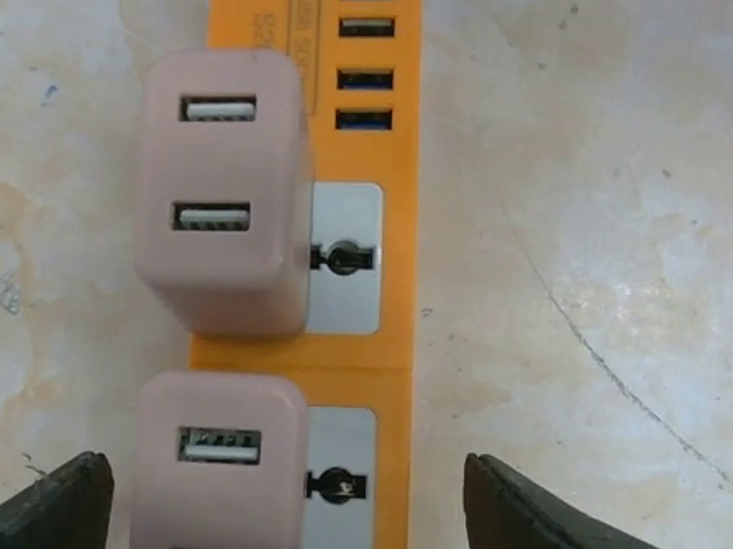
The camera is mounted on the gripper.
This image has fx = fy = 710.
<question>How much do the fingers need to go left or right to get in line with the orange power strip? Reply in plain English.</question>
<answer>The lateral offset of the orange power strip from the gripper fingertips is 14 millimeters right.</answer>
